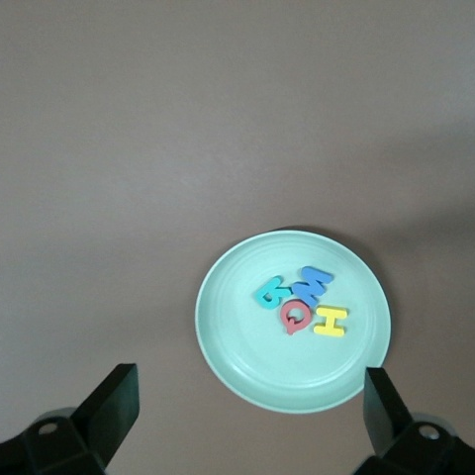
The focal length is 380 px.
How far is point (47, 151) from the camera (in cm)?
41.2
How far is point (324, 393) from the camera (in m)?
0.412
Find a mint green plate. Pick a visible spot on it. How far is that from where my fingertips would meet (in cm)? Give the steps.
Where the fingertips would meet: at (252, 386), depth: about 16.4 cm
Mint green plate: at (303, 371), depth: about 42.1 cm
Forward = object depth - fingertip depth = 42.1 - 16.4 = 25.7 cm
Right of the fingertips: about 4.0 cm
Down from the fingertips: about 8.1 cm
Total distance = sqrt(forward^2 + right^2 + down^2) = sqrt(25.7^2 + 4.0^2 + 8.1^2) = 27.2 cm
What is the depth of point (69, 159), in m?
0.410
